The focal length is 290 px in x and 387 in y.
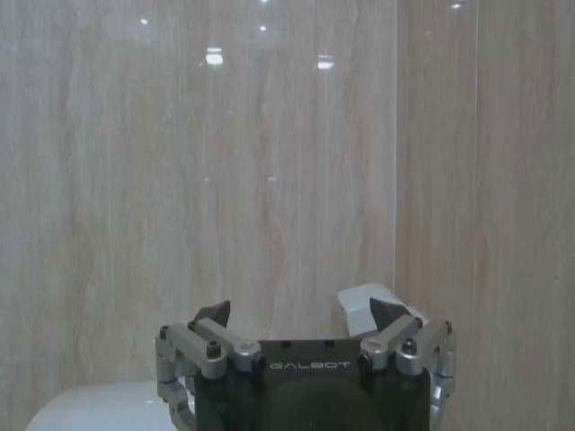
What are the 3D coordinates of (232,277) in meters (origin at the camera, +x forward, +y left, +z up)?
(0.628, 0.123, -0.094)

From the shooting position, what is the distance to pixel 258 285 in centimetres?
63.3

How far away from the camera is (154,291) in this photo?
615 mm

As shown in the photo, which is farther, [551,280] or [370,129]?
[370,129]

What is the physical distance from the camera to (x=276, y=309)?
2.091 ft

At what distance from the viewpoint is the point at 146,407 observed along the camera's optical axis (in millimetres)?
472

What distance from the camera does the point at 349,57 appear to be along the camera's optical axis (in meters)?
0.644

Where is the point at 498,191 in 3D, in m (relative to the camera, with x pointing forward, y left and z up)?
(0.381, -0.275, 0.026)

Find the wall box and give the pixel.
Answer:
(367, 305)

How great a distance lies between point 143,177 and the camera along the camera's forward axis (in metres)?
0.608

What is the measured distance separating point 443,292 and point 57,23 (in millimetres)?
837

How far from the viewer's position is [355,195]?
64.7 centimetres

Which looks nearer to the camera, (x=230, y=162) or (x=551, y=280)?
(x=551, y=280)

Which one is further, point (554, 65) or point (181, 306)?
point (181, 306)

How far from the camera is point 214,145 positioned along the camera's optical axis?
61.8cm

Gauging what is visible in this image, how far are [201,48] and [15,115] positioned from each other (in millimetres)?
387

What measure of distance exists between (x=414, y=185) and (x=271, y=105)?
0.321 meters

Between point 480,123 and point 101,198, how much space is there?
692mm
